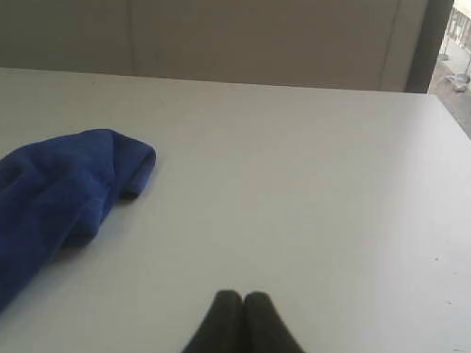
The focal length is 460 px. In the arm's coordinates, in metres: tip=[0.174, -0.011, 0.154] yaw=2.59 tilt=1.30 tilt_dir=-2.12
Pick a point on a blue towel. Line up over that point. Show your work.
Blue towel: pixel (27, 215)
Where the gripper would land: below the image
Error right in the image ≈ -0.148 m
Error up in the image ≈ 0.186 m
Image right, in the arm's axes = (cos(yaw), sin(yaw)) = (cos(2.59), sin(2.59)) = (-0.852, 0.524)
Image up, in the arm's axes = (-sin(yaw), cos(yaw)) = (-0.524, -0.852)
Move = error right × image right + error up × image up = -0.148 × (-0.852, 0.524) + 0.186 × (-0.524, -0.852) = (0.029, -0.236) m
Target = tip + move = (0.174, -0.011) + (0.029, -0.236) = (0.203, -0.247) m
Length of the move = √(0.029² + (-0.236)²) = 0.238 m
Already lined up (within 0.02 m)? 0.238 ≥ 0.02, so no
